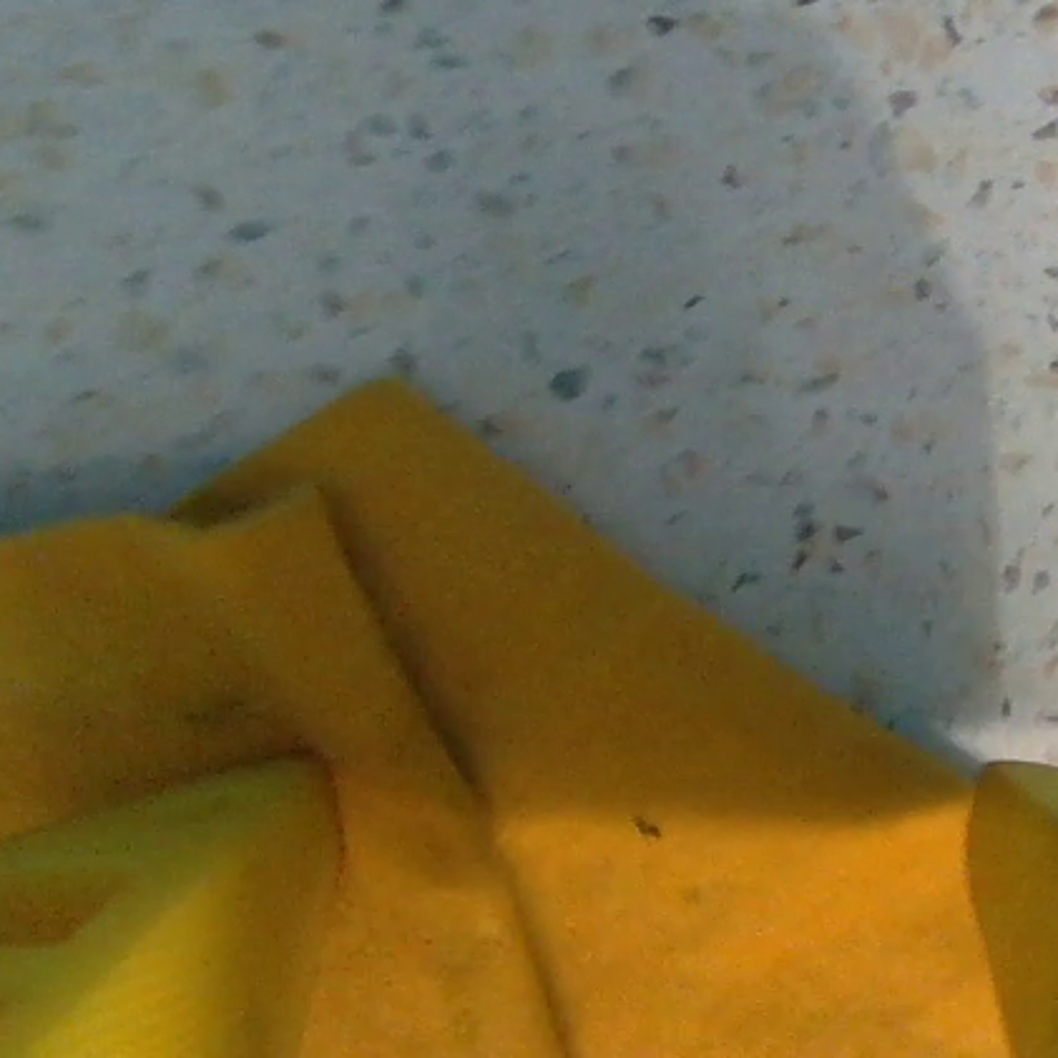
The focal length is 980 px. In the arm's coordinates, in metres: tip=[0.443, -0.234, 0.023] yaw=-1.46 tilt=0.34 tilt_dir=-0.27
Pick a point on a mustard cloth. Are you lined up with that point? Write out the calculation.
Mustard cloth: pixel (632, 845)
Going straight down, the gripper lands at: (645, 797)
Error right in the picture ≈ -0.002 m
Error up in the picture ≈ -0.006 m
Picture right, in the arm's axes = (cos(yaw), sin(yaw)) = (cos(-1.46), sin(-1.46)) = (0.111, -0.994)
Picture up, in the arm's axes = (-sin(yaw), cos(yaw)) = (0.994, 0.111)
Move = error right × picture right + error up × picture up = -0.002 × (0.111, -0.994) + (-0.006) × (0.994, 0.111) = (-0.006, 0.001) m
New position = tip + move = (0.443, -0.234) + (-0.006, 0.001) = (0.437, -0.233) m
Length of the move = √((-0.006)² + 0.001²) = 0.006 m
Lined up (within 0.02 m)? 0.006 < 0.02, so yes
